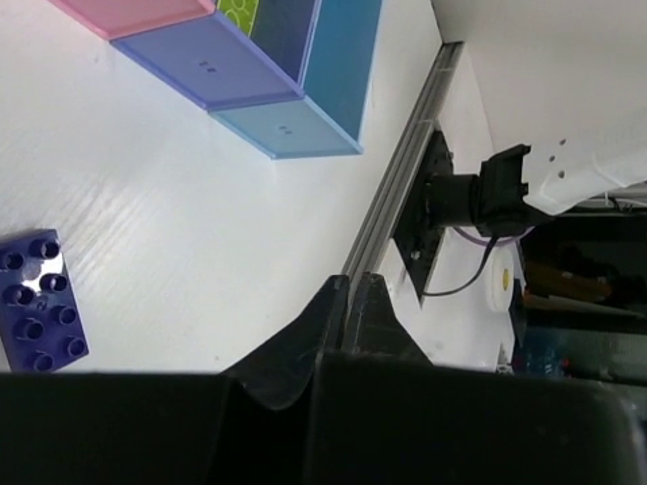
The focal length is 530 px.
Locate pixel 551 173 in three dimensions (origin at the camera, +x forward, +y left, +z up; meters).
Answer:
(0.501, -0.223, 0.068)

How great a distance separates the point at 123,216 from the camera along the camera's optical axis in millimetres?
289

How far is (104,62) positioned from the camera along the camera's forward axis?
10.90 inches

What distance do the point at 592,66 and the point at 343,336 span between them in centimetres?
77.9

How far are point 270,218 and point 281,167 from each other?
41mm

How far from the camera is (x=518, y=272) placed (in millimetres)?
1088

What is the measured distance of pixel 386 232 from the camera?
1.784 ft

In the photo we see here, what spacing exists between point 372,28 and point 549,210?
0.275 metres

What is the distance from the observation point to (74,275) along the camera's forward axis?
26.6 cm

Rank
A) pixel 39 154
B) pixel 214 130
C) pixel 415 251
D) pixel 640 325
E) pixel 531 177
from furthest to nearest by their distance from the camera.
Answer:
pixel 640 325, pixel 415 251, pixel 531 177, pixel 214 130, pixel 39 154

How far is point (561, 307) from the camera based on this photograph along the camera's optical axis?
3966mm

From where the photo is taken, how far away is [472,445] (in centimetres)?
3.1

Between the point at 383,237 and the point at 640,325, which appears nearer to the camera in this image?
the point at 383,237

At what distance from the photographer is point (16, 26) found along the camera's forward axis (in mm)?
240

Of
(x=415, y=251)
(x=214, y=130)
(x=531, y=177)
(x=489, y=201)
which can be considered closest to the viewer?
(x=214, y=130)

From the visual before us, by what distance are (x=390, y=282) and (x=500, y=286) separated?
458 millimetres

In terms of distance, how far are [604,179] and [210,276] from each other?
0.359 meters

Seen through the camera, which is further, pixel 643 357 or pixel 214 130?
pixel 643 357

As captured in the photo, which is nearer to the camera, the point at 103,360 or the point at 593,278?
the point at 103,360

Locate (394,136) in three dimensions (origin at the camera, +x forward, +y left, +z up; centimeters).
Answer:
(58.1, -7.9, 11.7)

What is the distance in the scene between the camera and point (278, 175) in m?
0.403

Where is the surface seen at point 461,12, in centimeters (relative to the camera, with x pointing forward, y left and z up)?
(73.2, -19.6, 32.7)

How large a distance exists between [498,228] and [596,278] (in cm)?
375.2
